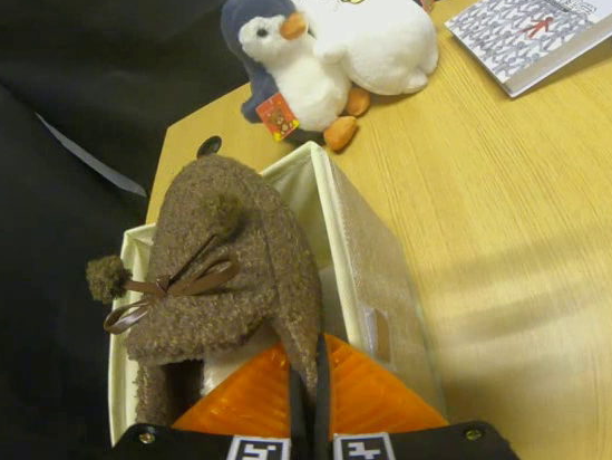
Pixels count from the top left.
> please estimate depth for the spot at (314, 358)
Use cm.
The depth is 12.7 cm.
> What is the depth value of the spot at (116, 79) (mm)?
Looks like 642 mm.
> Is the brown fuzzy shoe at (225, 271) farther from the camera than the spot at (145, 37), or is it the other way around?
The more distant is the spot at (145, 37).
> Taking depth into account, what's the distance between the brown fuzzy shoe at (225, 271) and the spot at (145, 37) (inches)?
About 25.6 in apart.
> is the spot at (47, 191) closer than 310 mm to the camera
no
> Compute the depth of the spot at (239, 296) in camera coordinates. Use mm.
Around 142 mm.
